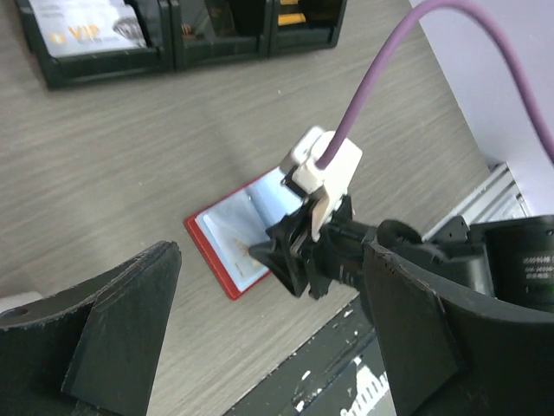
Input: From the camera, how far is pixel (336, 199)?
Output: Approx. 25.3 cm.
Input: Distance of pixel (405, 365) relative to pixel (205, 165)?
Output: Approx. 32.4 cm.
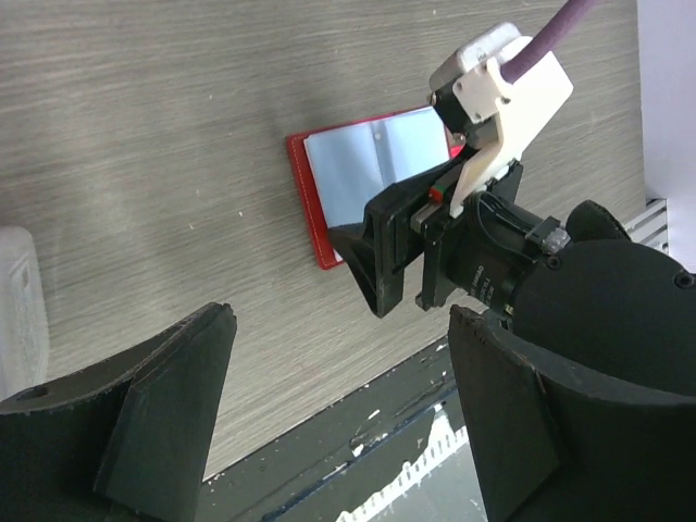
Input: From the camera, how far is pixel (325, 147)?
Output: Approx. 32.0 cm.
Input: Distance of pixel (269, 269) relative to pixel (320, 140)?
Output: Approx. 10.2 cm.
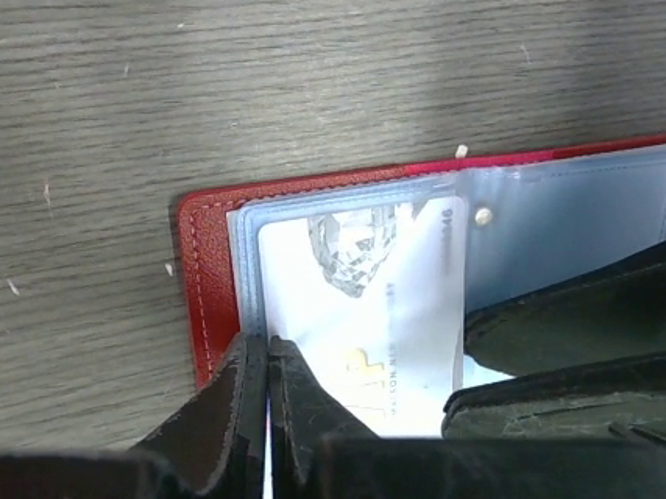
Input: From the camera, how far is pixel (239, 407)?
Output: Approx. 9.5 cm.
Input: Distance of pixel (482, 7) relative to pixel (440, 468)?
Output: Approx. 14.2 cm.
